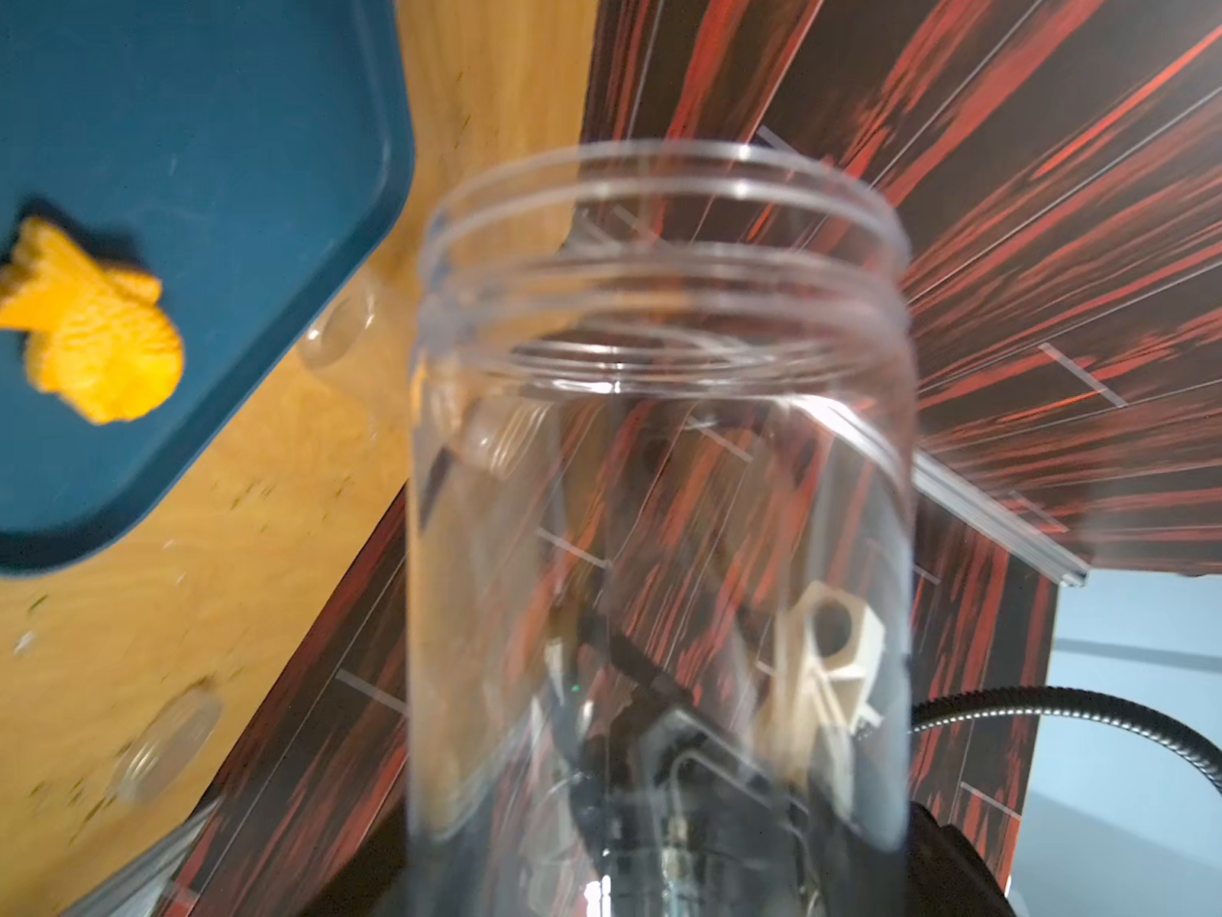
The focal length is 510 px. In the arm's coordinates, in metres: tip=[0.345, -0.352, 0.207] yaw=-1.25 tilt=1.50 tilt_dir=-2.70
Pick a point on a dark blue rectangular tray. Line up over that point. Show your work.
Dark blue rectangular tray: at (199, 128)
Going straight down, the gripper lands: left of the picture
Error right in the picture ≈ 0.034 m
Error up in the picture ≈ -0.111 m
Picture right, in the arm's axes = (cos(yaw), sin(yaw)) = (cos(-1.25), sin(-1.25)) = (0.315, -0.949)
Picture up, in the arm's axes = (-sin(yaw), cos(yaw)) = (0.949, 0.315)
Move = error right × picture right + error up × picture up = 0.034 × (0.315, -0.949) + (-0.111) × (0.949, 0.315) = (-0.095, -0.067) m
Target = tip + move = (0.345, -0.352) + (-0.095, -0.067) = (0.250, -0.419) m
Distance to move = √((-0.095)² + (-0.067)²) = 0.116 m
Lined up already (within 0.02 m)? 0.116 ≥ 0.02, so no
